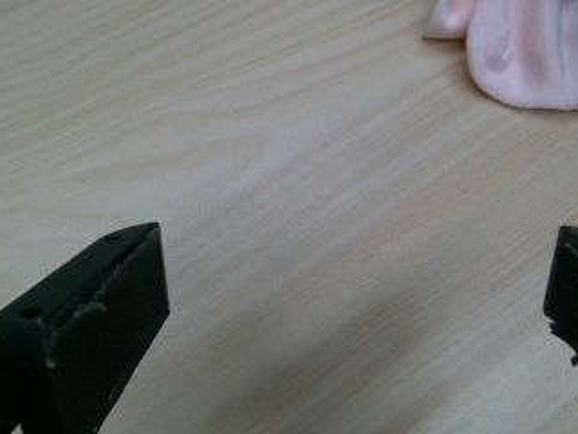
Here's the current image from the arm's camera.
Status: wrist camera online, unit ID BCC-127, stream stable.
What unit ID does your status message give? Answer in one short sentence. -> The unit ID is BCC-127.
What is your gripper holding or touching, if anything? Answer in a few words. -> Nothing, it's empty.
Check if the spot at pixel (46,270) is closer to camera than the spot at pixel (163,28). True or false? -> true
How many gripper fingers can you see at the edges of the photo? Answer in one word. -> Two
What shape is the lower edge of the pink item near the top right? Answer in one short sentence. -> Its lower edge is rounded.
